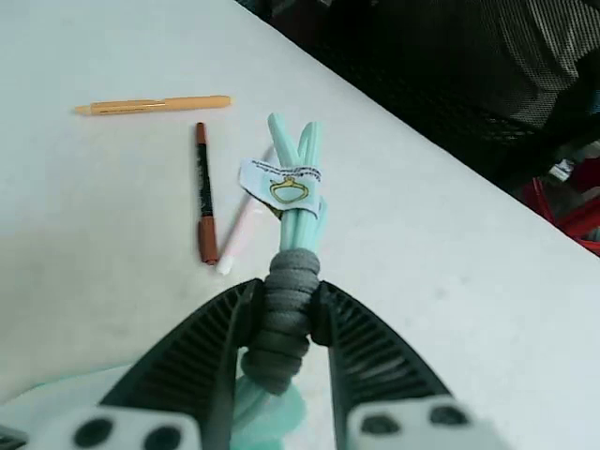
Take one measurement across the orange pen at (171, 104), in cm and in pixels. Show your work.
Real span ≈ 13.8 cm
Edge pixels: (75, 110), (231, 101)
Span in the image = sqrt((231 - 75)^2 + (110 - 101)^2) = 156 px
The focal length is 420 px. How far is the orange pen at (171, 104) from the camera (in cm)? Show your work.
Distance from the camera = focal length * real span / span in the image = 420 * 13.8 / 156 = 37.2 cm
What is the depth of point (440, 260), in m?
0.396
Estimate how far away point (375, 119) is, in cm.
45.2
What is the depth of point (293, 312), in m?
0.132
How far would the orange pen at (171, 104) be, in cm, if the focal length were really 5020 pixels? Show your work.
Distance from the camera = focal length * real span / span in the image = 5020 * 13.8 / 156 = 444.1 cm
